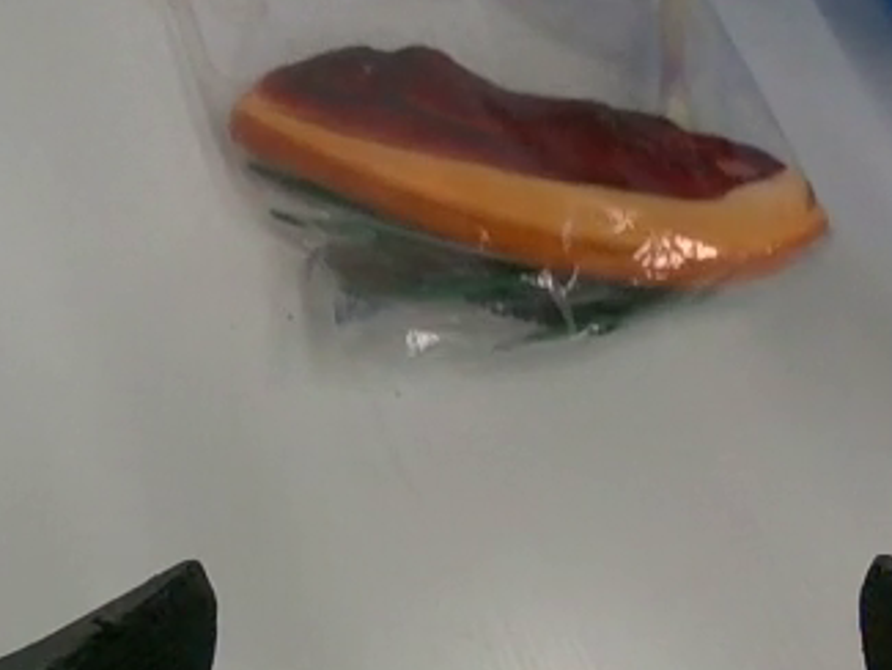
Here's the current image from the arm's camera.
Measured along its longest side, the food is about 0.24 metres.
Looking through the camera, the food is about 0.44 metres away.
